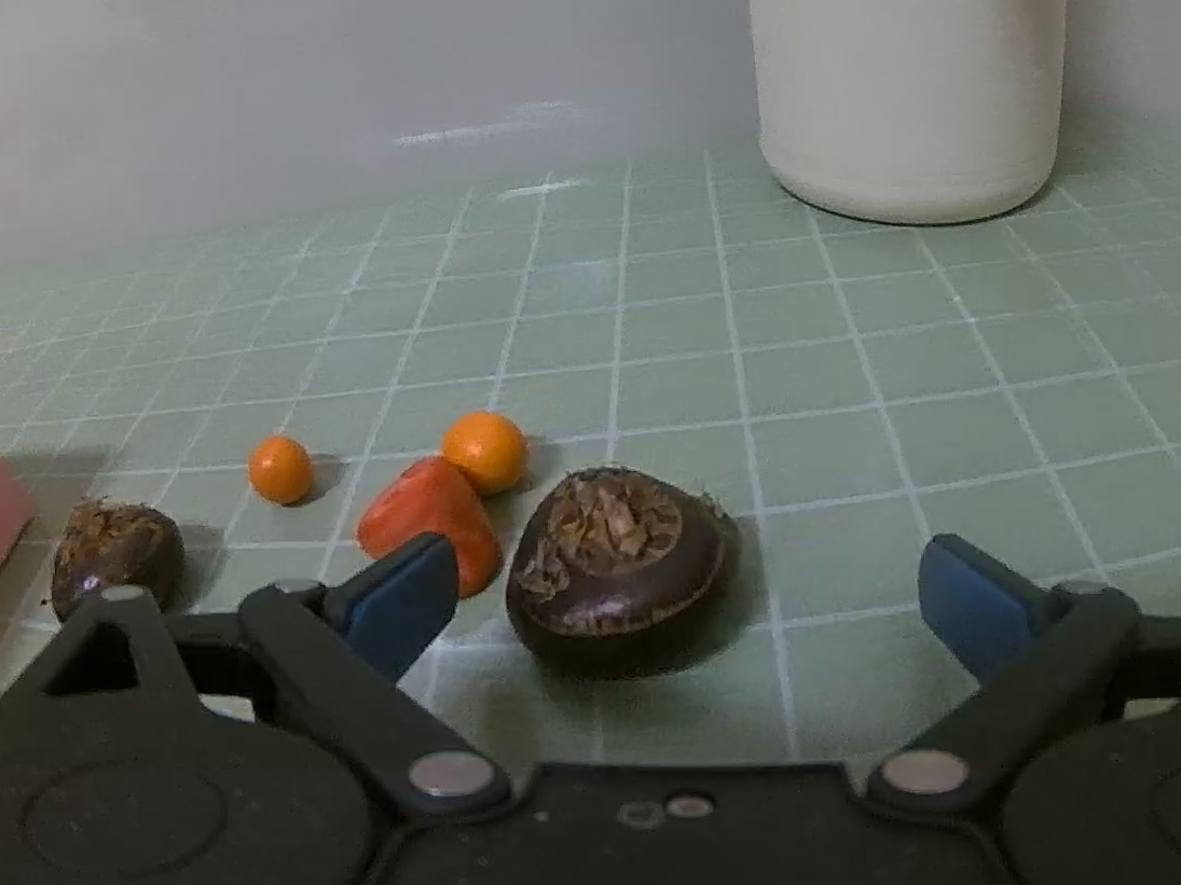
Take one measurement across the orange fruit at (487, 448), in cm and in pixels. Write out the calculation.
Actual span ≈ 2.1 cm
Endpoints: (458, 419), (518, 480)
Span in the image = √((518 − 458)² + (480 − 419)²) = 86 px
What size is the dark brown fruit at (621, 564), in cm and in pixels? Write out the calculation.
Actual span ≈ 4.1 cm
Endpoints: (579, 672), (656, 479)
Span in the image = √((656 − 579)² + (672 − 479)²) = 208 px
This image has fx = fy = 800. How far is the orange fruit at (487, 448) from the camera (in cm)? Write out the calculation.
Depth = focal length × actual span ÷ span in the image = 800 × 2.1 ÷ 86 = 19.5 cm
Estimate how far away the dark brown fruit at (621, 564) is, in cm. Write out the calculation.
Depth = focal length × actual span ÷ span in the image = 800 × 4.1 ÷ 208 = 15.8 cm
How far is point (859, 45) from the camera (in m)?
0.26
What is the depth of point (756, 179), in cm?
34.2
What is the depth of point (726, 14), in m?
0.37
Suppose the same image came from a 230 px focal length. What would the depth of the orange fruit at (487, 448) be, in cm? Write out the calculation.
Depth = focal length × actual span ÷ span in the image = 230 × 2.1 ÷ 86 = 5.6 cm
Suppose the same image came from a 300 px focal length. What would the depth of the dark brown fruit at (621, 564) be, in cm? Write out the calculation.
Depth = focal length × actual span ÷ span in the image = 300 × 4.1 ÷ 208 = 5.9 cm
